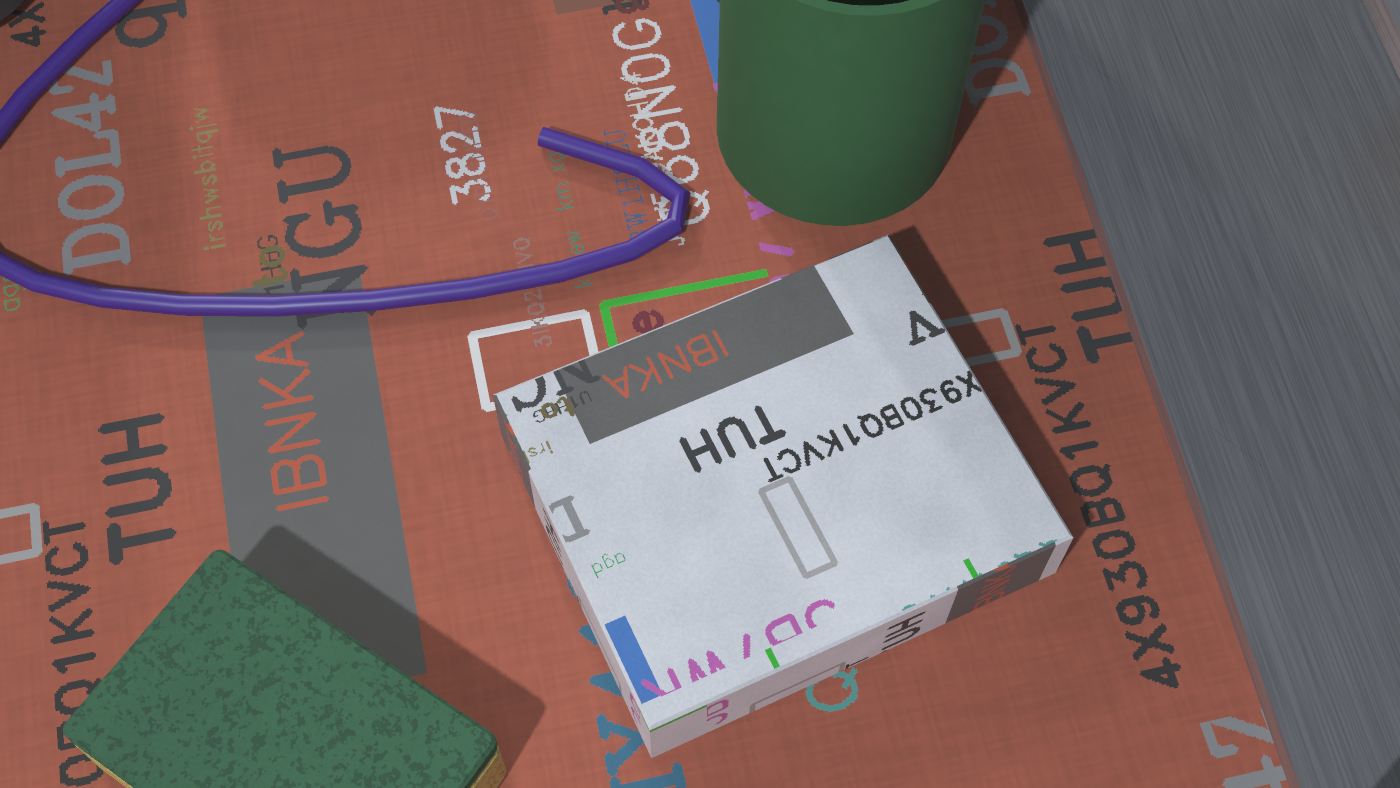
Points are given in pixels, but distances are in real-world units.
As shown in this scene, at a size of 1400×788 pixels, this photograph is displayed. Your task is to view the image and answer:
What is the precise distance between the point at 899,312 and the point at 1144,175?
9.6 centimetres

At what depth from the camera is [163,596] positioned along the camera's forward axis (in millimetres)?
453

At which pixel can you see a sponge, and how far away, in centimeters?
(270, 702), 41.1 centimeters

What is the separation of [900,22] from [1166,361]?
0.124 metres

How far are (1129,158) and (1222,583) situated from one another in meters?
0.129

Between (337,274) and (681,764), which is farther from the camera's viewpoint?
(337,274)

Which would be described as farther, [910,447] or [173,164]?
[173,164]

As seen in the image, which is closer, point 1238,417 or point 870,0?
point 1238,417

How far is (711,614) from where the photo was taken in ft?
1.395

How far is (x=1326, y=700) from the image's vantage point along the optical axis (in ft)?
1.431

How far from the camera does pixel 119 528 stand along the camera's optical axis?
46.2 cm

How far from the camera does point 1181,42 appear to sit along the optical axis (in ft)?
1.734

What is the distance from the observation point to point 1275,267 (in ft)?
1.617

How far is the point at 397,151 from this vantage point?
516 mm

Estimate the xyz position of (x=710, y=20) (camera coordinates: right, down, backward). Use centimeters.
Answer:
(0.3, -11.4, -53.9)

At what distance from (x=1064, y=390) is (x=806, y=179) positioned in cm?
9.1

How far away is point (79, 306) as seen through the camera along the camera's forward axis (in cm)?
49.2

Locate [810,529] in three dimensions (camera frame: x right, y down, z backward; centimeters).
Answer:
(2.7, 3.3, -43.5)
